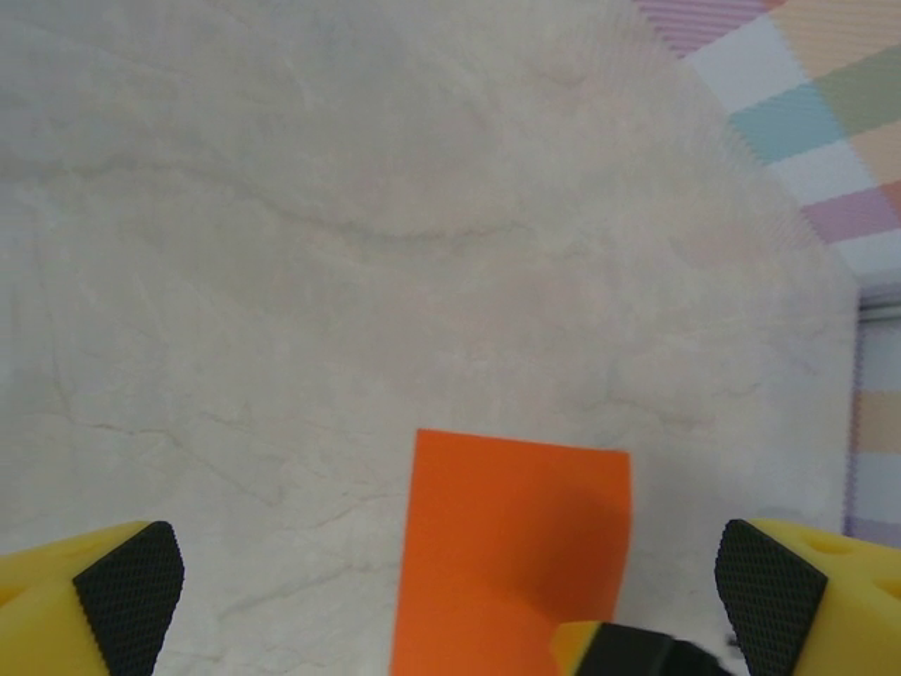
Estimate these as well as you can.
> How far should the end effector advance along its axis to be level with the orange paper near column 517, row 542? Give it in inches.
Around 7.4 in
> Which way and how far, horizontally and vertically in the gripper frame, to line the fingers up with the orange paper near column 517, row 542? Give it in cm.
Right 4.7 cm / down 19.6 cm
